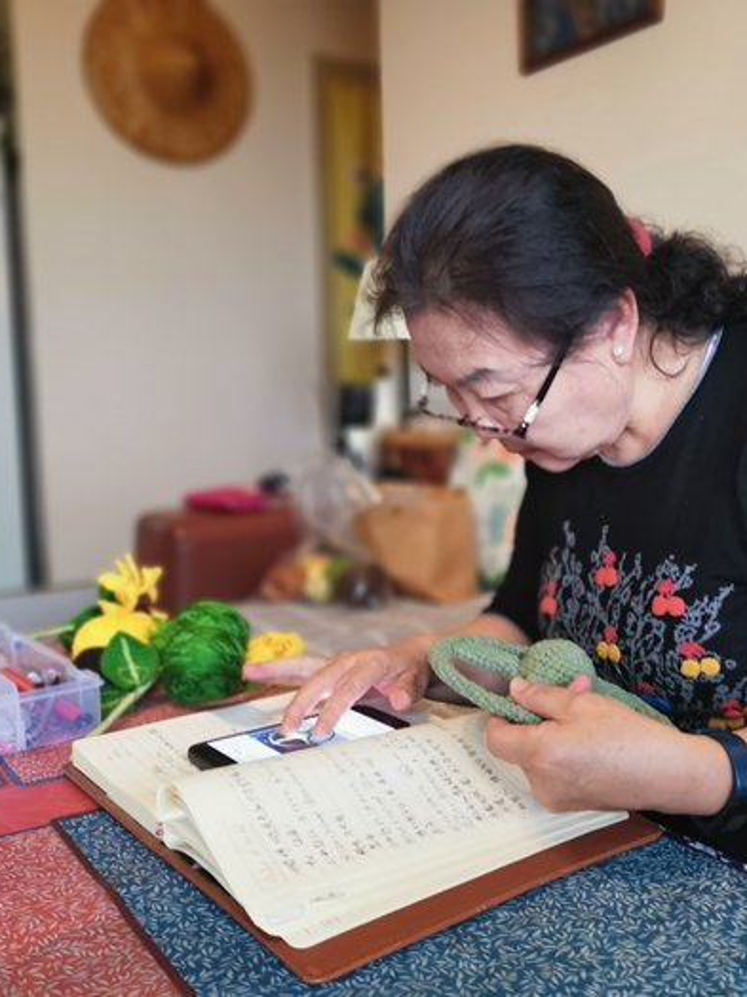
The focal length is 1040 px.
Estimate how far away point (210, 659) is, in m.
0.927
